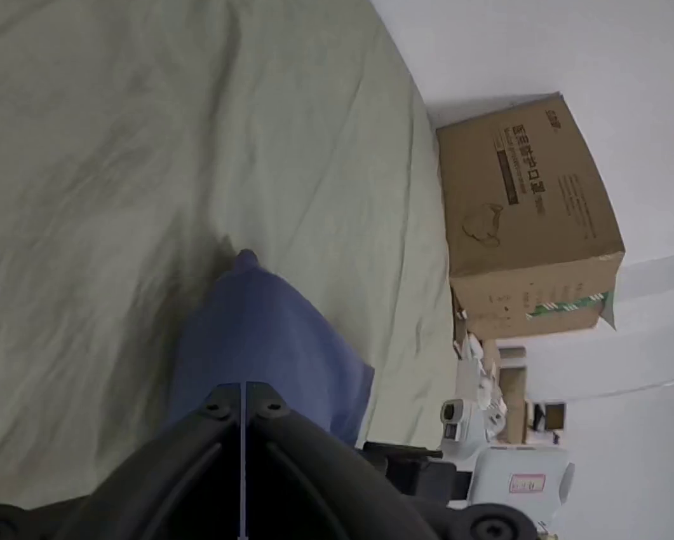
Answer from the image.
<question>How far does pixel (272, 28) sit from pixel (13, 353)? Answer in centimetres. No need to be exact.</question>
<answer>Around 36 centimetres</answer>
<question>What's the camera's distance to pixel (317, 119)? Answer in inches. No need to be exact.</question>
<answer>Around 14 inches</answer>
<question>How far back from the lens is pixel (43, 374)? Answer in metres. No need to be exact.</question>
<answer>Around 0.11 metres</answer>
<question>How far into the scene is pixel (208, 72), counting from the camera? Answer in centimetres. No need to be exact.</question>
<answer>Around 22 centimetres</answer>
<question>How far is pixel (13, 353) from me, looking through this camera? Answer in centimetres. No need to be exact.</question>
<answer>Around 10 centimetres</answer>
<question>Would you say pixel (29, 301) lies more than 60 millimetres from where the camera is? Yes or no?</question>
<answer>Yes</answer>
